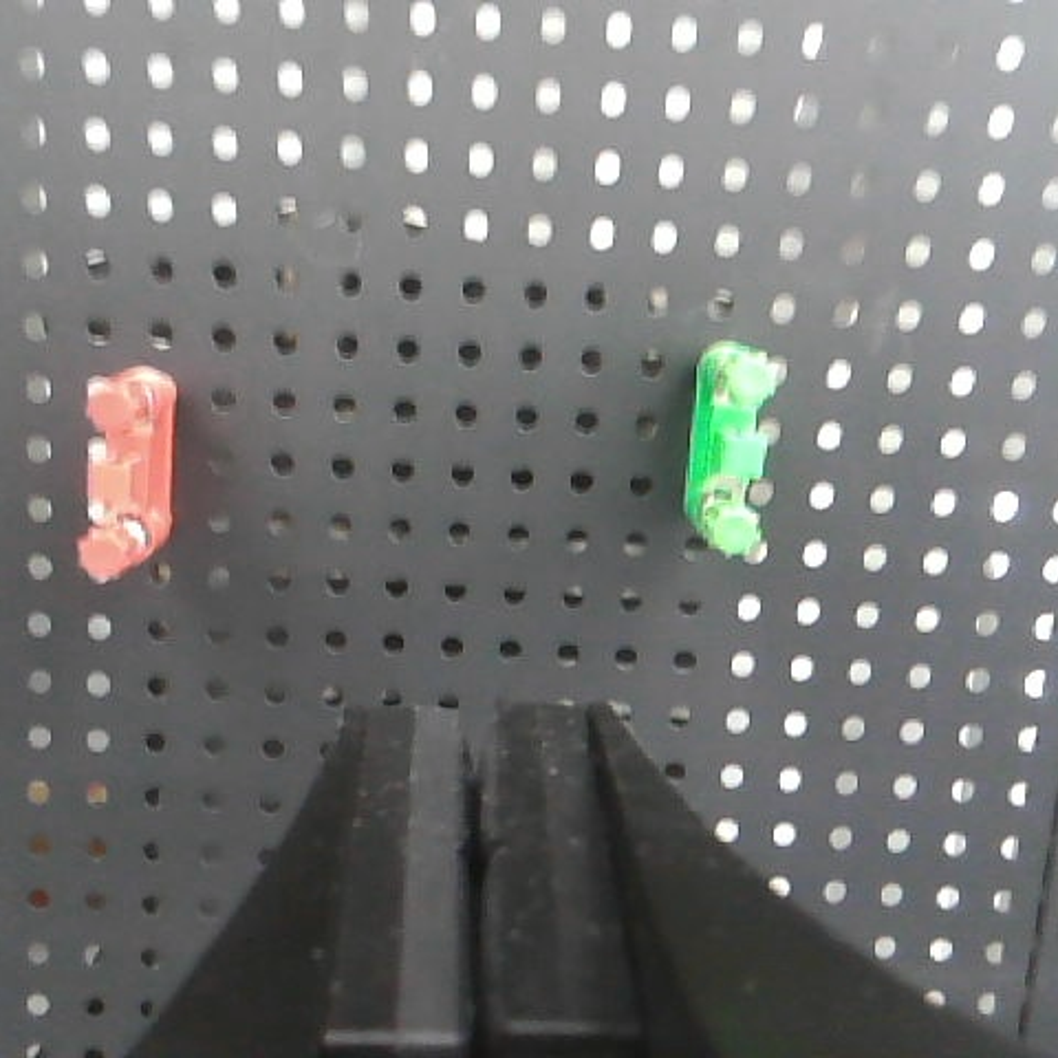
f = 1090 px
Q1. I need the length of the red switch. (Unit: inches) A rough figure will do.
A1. 2

